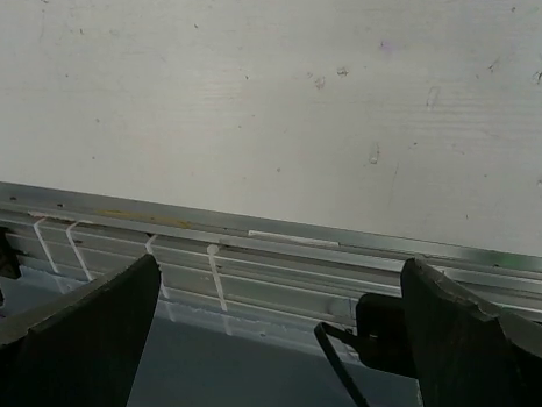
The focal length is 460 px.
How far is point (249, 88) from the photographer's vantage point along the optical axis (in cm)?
28.9

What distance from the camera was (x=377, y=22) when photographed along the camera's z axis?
235 mm

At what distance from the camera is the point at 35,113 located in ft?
1.280

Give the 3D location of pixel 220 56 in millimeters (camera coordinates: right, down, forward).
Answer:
(-31, -91, 286)

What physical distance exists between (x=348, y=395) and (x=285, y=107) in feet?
0.864

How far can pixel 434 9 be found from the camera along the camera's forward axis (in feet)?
0.723

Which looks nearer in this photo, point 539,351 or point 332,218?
point 539,351

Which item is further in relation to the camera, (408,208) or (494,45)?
(408,208)

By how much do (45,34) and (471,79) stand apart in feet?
0.970

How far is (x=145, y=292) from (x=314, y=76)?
6.73 inches

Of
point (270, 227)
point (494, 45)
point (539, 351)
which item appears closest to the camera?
point (539, 351)

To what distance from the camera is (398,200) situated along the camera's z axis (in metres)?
0.279

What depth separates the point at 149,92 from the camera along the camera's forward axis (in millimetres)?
326

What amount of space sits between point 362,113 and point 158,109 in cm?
14.9

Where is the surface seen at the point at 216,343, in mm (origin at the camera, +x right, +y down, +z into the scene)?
(-52, 136, 443)

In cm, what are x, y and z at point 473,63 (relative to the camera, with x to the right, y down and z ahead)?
(10.2, -7.0, 22.3)

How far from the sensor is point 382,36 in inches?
9.37

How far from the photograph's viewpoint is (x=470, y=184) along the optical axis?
0.254 meters

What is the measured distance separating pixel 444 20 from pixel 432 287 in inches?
6.25

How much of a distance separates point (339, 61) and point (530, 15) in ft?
0.316

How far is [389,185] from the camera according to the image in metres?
0.277

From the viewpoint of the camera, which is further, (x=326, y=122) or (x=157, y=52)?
(x=157, y=52)

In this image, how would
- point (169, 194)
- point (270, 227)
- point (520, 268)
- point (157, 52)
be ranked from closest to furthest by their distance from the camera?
point (520, 268) < point (157, 52) < point (270, 227) < point (169, 194)
